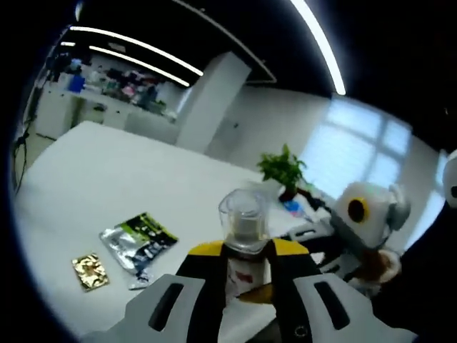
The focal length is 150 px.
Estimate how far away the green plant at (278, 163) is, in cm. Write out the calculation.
True size ≈ 32.7 cm
Opposite edges: (261, 156), (301, 173)
Size in pixels = √((301 − 261)² + (173 − 156)²) = 43 px
Depth = focal length × true size / size in pixels = 150 × 32.7 / 43 = 114.1 cm
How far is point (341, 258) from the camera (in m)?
0.114
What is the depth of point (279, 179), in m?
0.982
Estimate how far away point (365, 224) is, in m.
0.103
